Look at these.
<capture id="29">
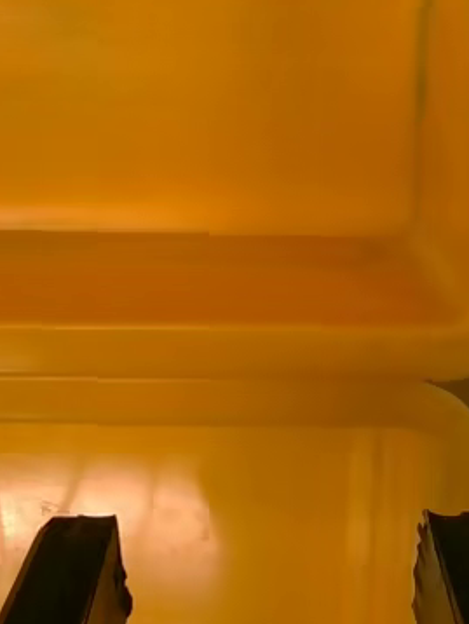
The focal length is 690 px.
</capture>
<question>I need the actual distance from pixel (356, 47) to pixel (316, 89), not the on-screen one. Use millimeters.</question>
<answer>19</answer>
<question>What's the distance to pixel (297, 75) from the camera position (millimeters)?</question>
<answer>215</answer>
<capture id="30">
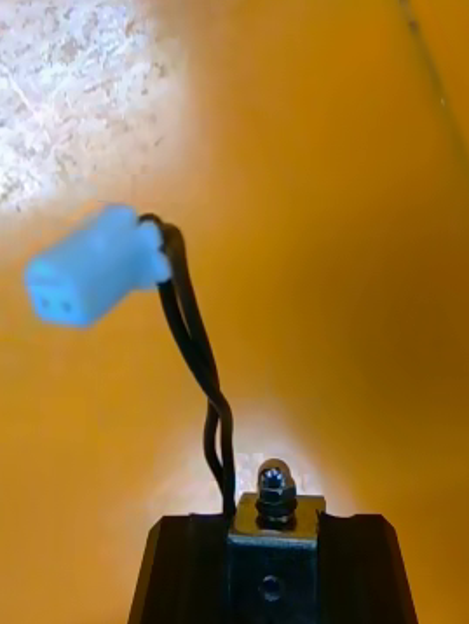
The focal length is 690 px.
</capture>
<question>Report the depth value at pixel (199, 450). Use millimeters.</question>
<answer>198</answer>
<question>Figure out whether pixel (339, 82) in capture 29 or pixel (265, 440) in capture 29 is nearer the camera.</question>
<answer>pixel (339, 82) in capture 29</answer>
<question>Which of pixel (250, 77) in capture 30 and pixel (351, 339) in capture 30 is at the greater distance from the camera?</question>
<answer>pixel (351, 339) in capture 30</answer>
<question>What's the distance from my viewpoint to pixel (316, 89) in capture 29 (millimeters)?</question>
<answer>216</answer>
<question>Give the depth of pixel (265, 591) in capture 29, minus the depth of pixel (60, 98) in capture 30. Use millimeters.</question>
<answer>134</answer>
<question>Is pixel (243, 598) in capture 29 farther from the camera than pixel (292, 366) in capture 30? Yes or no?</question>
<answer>yes</answer>
